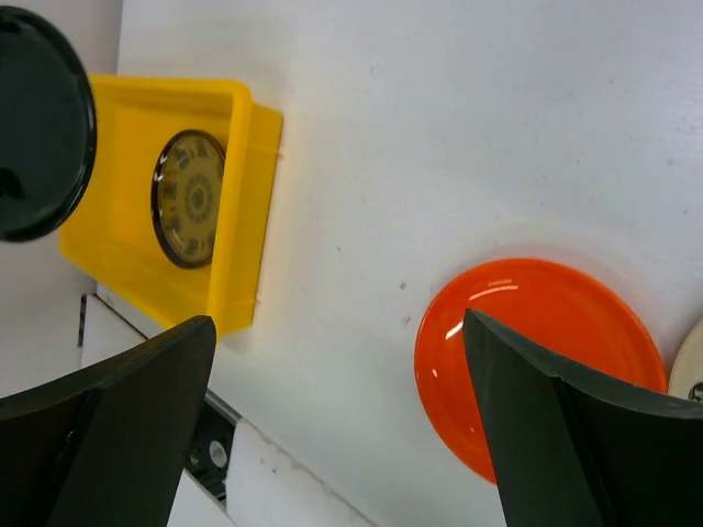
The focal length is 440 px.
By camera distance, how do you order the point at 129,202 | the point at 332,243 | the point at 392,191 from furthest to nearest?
the point at 129,202
the point at 332,243
the point at 392,191

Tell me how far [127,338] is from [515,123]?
58.0cm

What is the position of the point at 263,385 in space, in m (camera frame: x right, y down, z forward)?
(-0.093, 0.122, 0.445)

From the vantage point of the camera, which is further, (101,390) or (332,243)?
(332,243)

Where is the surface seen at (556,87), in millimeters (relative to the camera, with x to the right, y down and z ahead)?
(123, -109, 261)

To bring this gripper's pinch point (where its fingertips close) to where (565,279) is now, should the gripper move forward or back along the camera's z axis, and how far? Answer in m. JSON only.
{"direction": "forward", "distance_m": 0.105}

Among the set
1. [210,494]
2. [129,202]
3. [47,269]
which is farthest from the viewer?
[47,269]

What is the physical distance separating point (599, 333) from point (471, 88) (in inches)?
6.97

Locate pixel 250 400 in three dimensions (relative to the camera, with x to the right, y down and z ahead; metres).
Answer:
(-0.108, 0.141, 0.457)

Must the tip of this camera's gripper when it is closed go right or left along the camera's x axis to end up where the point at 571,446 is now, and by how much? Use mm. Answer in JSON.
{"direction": "right", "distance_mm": 44}

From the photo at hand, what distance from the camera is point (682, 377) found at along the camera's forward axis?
0.224 metres

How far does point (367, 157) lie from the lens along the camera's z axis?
1.148 ft

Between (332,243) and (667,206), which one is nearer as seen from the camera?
(667,206)

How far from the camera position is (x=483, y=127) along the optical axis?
0.290 meters

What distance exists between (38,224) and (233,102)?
0.169m

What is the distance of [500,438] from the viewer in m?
0.114

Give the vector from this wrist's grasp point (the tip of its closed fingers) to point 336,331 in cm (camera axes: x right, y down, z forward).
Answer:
(-1.0, 3.7, 23.1)

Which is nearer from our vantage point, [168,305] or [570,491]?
[570,491]

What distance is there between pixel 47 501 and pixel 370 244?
0.969 ft

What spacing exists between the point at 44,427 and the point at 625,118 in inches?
11.30

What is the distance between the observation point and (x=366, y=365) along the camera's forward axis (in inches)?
14.25

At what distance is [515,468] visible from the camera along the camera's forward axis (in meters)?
0.103

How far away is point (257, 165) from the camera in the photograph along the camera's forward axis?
0.387 meters

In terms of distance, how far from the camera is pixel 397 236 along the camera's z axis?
1.105 ft

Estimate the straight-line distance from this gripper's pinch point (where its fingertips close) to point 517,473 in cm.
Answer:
7.1

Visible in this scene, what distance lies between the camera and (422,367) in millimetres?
313

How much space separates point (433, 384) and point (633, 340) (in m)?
0.131
